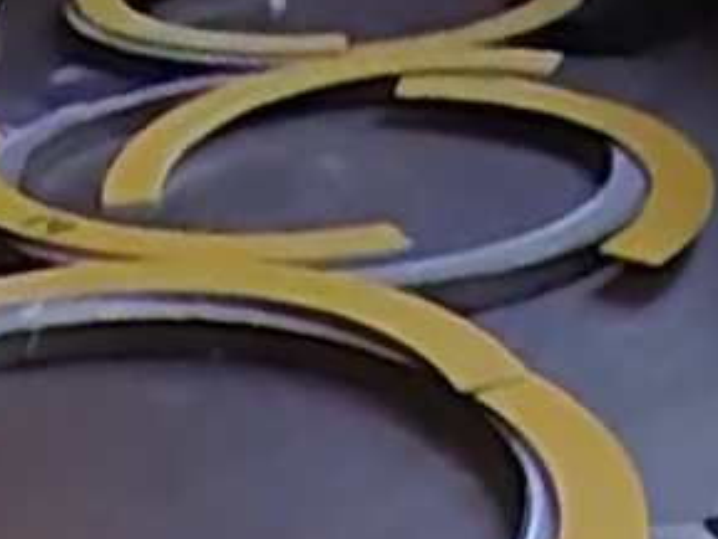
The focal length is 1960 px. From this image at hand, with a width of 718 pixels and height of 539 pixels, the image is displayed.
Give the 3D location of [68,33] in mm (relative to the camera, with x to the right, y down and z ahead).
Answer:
(-179, -145, 1203)

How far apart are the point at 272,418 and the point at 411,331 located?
0.064m

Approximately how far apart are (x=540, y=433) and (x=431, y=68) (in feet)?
1.312

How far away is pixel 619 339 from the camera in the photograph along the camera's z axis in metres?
0.803

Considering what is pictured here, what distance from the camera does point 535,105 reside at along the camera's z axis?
3.396 feet

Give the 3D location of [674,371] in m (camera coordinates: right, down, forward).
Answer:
(0.127, 0.041, 0.794)

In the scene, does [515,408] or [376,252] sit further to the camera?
[376,252]

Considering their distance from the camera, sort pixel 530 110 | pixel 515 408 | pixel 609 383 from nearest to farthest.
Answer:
pixel 515 408 < pixel 609 383 < pixel 530 110

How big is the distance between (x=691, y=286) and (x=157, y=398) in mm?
234

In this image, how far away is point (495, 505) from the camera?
27.02 inches

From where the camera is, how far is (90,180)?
101.5 centimetres

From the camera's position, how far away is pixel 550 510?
2.092ft

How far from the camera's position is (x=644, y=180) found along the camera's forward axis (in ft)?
3.021

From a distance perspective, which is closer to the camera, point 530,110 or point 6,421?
point 6,421

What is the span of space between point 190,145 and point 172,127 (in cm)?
1.4

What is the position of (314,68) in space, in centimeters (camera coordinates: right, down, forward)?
(-2.4, -10.9, 106.4)

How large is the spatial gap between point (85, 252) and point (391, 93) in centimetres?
27.8

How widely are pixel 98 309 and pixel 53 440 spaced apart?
6.9 centimetres

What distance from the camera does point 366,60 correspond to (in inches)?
41.45

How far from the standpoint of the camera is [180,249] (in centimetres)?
84.2

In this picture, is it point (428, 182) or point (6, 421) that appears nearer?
point (6, 421)

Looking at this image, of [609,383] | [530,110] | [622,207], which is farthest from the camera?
[530,110]

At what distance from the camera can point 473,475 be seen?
0.700 meters
